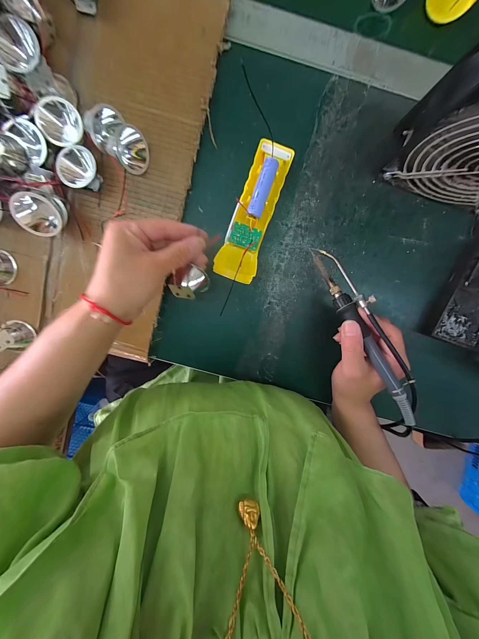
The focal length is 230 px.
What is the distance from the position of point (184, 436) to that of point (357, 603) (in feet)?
0.50

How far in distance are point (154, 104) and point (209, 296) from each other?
0.24 metres

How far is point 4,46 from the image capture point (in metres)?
0.23

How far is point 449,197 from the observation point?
274 millimetres

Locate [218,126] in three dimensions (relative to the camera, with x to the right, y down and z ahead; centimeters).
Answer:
(-2.5, -23.7, 27.7)

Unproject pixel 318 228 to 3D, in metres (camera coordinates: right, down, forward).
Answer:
(0.103, -0.120, 0.297)

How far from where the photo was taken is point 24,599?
10.6 cm

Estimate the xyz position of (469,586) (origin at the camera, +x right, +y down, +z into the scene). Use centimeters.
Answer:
(17.7, 20.6, 17.4)

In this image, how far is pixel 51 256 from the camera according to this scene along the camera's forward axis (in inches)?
11.42

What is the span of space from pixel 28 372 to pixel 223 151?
315 mm

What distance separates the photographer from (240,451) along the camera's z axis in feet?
0.66

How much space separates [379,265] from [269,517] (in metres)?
0.31

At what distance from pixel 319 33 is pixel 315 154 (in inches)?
5.07

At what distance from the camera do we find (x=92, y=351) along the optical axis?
8.21 inches

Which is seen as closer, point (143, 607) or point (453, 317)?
point (143, 607)

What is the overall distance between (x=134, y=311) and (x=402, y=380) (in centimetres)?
28.1

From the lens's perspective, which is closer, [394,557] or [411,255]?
[394,557]

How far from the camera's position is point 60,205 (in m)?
0.26

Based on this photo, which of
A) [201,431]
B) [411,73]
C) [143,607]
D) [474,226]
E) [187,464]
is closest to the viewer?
[143,607]

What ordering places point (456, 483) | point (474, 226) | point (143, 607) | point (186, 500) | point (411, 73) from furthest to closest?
1. point (456, 483)
2. point (474, 226)
3. point (411, 73)
4. point (186, 500)
5. point (143, 607)

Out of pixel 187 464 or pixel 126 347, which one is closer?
pixel 187 464

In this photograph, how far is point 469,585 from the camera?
0.572 feet

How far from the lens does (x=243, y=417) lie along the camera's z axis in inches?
9.04
